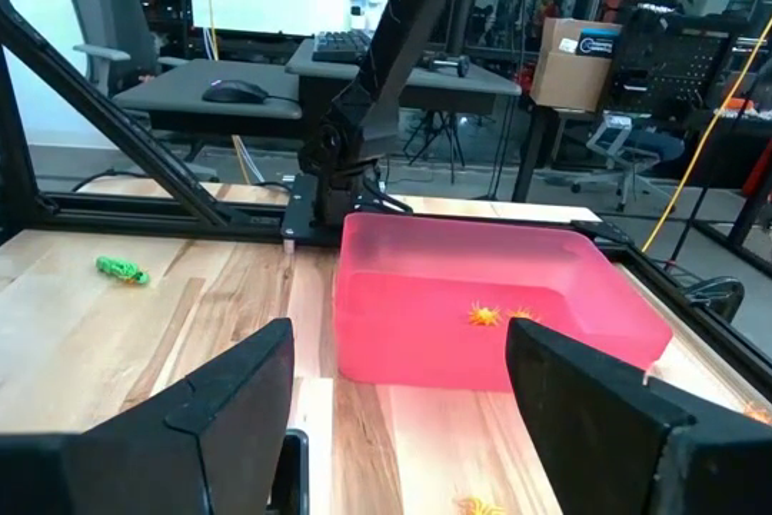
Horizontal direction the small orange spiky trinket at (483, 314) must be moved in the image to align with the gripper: left.
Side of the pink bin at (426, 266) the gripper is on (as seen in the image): left
